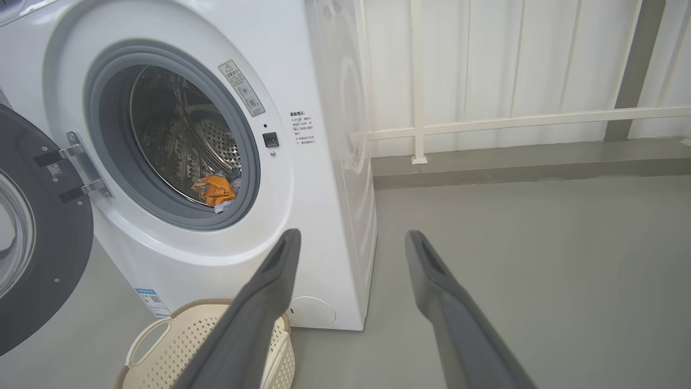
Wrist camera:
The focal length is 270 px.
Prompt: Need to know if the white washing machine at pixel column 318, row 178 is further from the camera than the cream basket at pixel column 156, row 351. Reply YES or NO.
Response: NO

